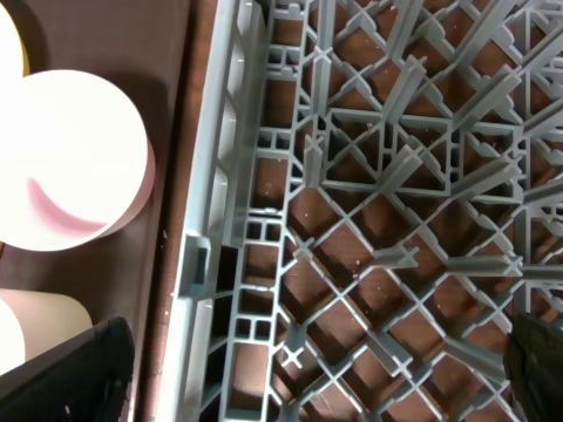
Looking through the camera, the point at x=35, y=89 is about 0.264 m away.
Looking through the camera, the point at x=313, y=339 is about 0.271 m away.
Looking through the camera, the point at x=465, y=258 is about 0.243 m away.
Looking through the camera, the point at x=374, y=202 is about 0.282 m away.
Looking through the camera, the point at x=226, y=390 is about 0.257 m away.
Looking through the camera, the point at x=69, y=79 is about 0.262 m away.
